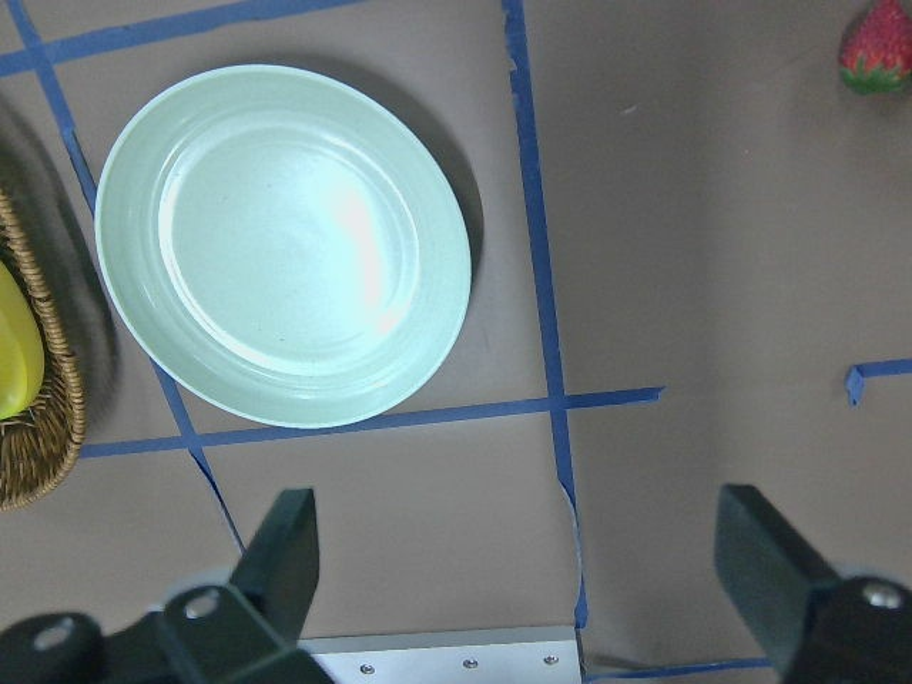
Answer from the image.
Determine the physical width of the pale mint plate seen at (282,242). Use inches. 7.7 in
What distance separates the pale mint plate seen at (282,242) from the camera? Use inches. 14.2 in
